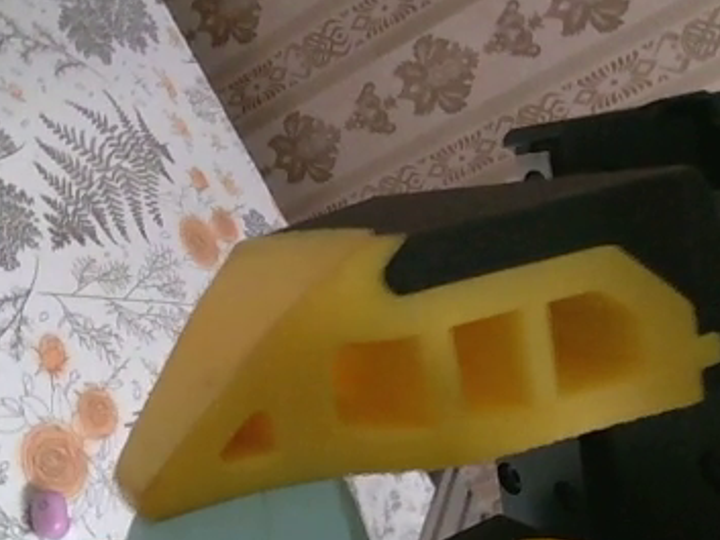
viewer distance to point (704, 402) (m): 0.114
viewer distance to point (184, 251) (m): 0.535
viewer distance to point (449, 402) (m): 0.085
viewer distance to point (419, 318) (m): 0.082
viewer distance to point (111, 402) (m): 0.421
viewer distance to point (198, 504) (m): 0.082
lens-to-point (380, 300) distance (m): 0.081
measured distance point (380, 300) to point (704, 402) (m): 0.059
